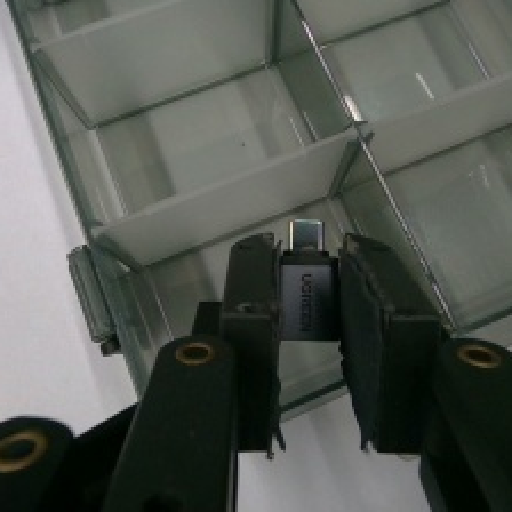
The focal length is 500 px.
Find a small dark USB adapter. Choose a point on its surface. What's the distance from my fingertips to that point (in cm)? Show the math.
Where the fingertips would meet: at (296, 266), depth ≈ 11.2 cm
Small dark USB adapter: at (307, 266), depth ≈ 9.1 cm
Ahead = object depth − fingertip depth = 9.1 − 11.2 = -2.1 cm
Right of the fingertips ≈ 0.0 cm
Down from the fingertips ≈ -0.1 cm
Straight-line distance = √(ahead² + right² + down²) = √((-2.1)² + 0.0² + (-0.1)²) = 2.1 cm
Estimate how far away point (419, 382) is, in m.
0.07
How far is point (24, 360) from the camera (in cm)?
14.1
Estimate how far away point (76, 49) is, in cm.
12.1
